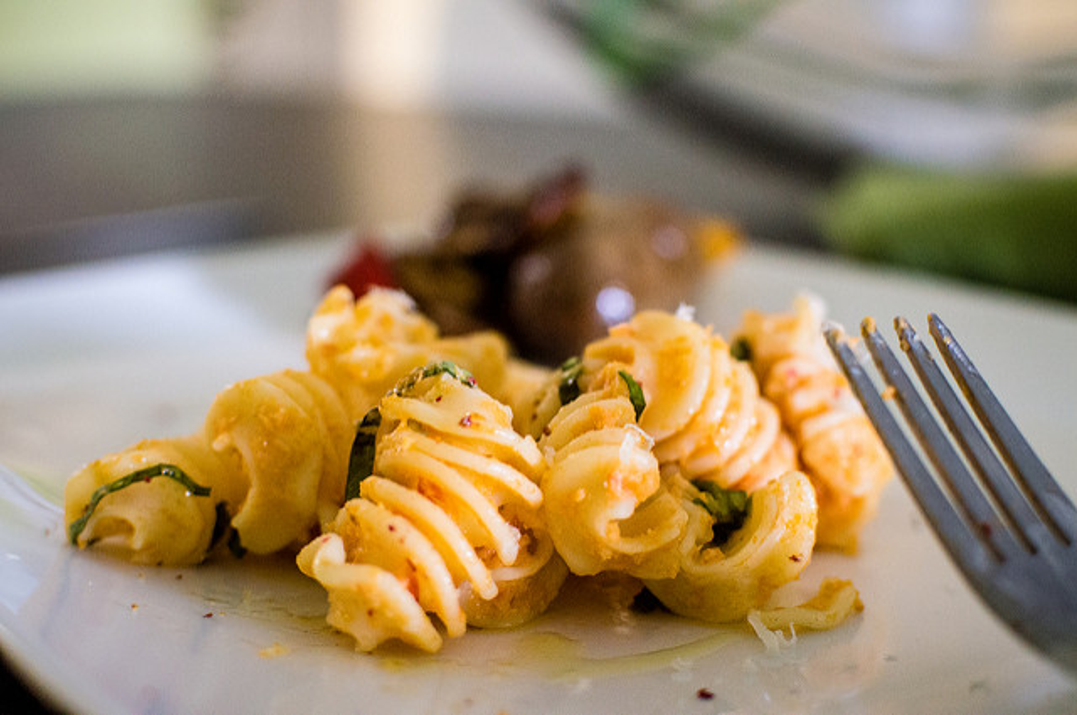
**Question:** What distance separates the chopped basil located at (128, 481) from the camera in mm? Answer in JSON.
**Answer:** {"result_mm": 237}

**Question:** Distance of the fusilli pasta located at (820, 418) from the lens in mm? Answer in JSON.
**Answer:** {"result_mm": 258}

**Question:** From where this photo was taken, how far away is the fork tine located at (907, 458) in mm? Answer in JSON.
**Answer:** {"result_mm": 218}

